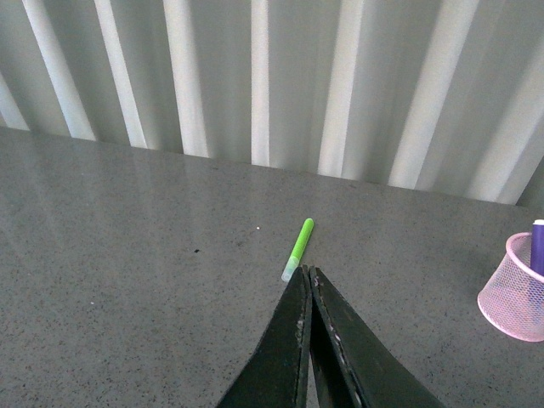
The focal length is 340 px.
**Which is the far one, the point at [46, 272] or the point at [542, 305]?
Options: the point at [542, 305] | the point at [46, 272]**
the point at [46, 272]

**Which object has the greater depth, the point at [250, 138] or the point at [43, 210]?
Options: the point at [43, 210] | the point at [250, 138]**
the point at [250, 138]

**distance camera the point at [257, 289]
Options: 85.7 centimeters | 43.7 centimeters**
43.7 centimeters

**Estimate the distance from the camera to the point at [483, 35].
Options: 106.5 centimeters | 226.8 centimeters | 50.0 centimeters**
50.0 centimeters

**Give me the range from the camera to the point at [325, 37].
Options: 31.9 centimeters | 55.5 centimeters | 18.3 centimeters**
55.5 centimeters

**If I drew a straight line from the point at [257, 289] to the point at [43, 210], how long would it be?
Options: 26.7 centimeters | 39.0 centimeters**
39.0 centimeters

